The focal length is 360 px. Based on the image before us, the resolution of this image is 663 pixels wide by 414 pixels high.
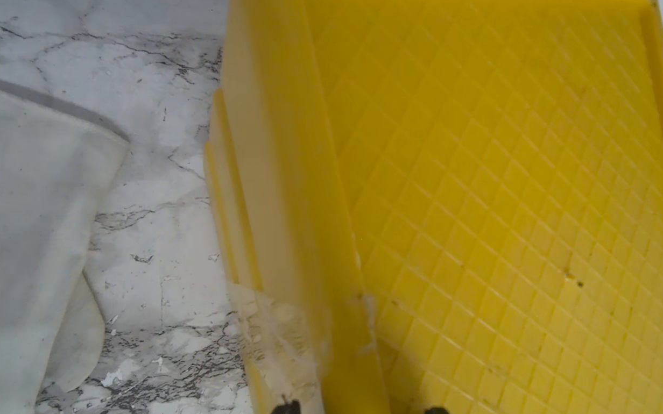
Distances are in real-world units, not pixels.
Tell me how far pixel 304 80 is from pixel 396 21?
0.041m

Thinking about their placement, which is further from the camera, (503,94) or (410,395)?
(503,94)

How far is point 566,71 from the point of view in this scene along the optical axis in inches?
5.47

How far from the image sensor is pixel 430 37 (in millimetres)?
116

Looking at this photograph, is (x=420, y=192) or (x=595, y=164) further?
(x=595, y=164)

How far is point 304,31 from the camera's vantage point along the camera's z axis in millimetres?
95

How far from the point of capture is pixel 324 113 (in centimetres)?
9.2

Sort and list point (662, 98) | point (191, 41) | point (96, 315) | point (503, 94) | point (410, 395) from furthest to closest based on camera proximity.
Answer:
point (191, 41), point (96, 315), point (662, 98), point (503, 94), point (410, 395)

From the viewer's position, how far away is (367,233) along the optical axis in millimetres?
97

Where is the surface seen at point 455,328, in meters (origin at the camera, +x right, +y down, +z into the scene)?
(0.036, 0.033, 0.102)

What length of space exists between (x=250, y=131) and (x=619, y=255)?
145 millimetres

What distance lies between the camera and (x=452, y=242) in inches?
4.20

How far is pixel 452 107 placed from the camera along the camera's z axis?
114 millimetres

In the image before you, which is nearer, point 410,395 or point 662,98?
point 410,395

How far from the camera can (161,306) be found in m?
0.274

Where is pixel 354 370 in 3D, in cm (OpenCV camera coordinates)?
(0.6, 3.6, 8.3)

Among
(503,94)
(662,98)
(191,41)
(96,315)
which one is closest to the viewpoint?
(503,94)

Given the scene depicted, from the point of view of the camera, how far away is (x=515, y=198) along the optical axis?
11.9 centimetres

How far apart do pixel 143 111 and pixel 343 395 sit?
0.272 metres

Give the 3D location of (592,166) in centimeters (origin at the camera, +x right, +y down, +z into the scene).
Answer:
(10.3, -1.5, 13.6)

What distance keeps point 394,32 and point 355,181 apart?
0.047 metres

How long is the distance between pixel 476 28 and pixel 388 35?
0.037m

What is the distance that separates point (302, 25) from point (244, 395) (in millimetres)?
271
